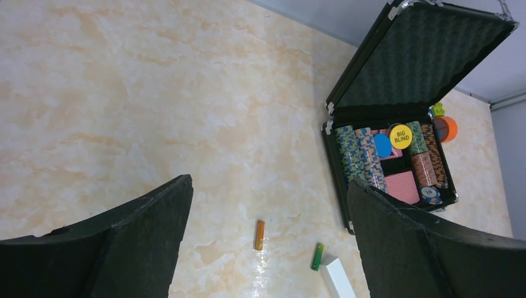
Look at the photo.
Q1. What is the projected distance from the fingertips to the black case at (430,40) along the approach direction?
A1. about 12.7 inches

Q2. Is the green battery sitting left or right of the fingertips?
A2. right

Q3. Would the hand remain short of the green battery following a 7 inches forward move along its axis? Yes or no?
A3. no

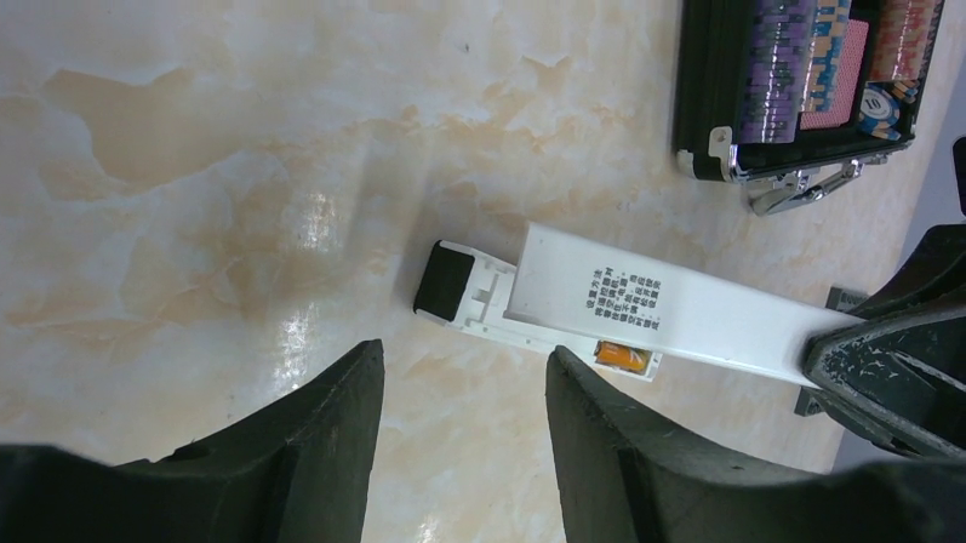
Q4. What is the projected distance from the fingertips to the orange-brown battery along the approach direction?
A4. about 2.1 inches

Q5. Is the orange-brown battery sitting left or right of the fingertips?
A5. right

